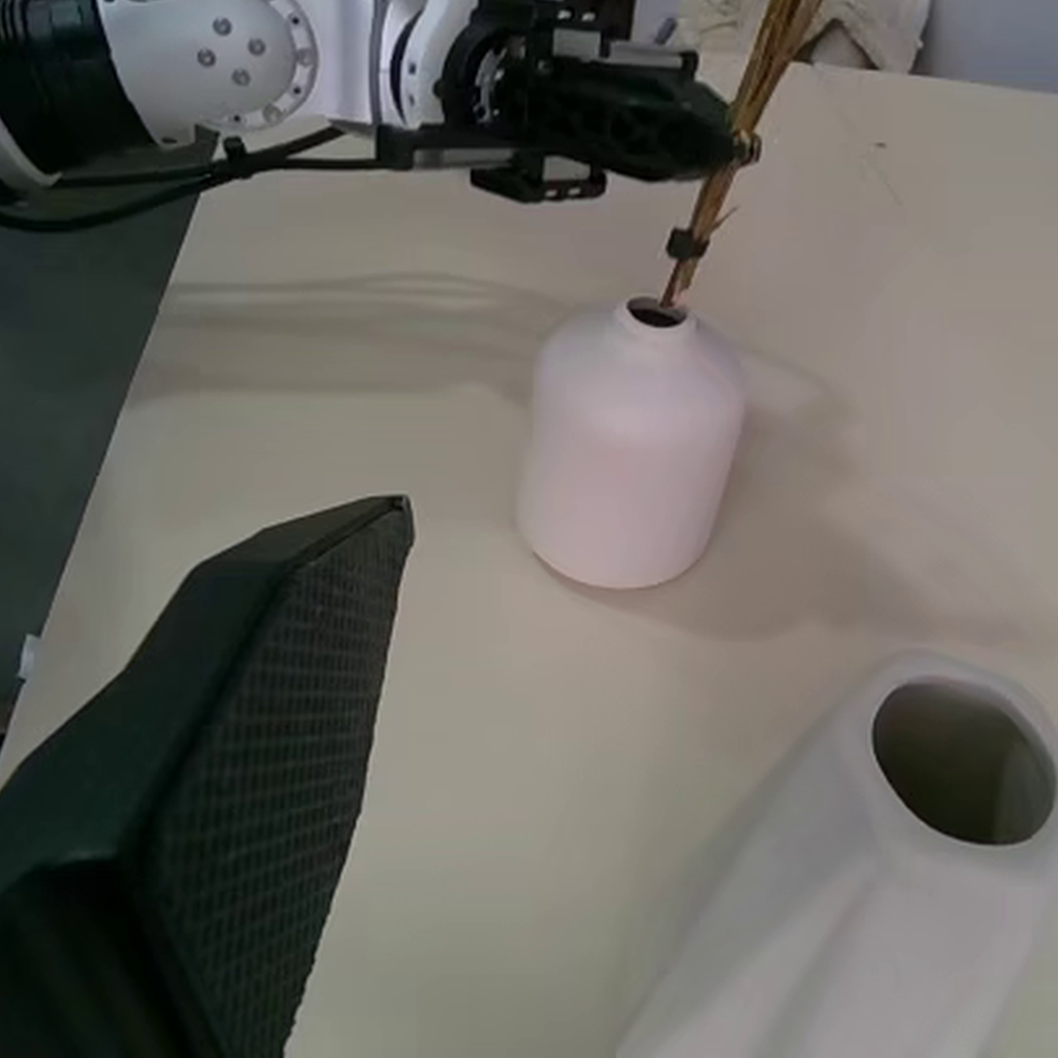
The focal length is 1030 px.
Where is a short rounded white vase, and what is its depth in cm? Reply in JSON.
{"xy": [638, 388], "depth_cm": 31.4}
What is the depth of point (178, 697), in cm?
6.3
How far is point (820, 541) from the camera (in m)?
0.399
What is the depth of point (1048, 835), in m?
0.163
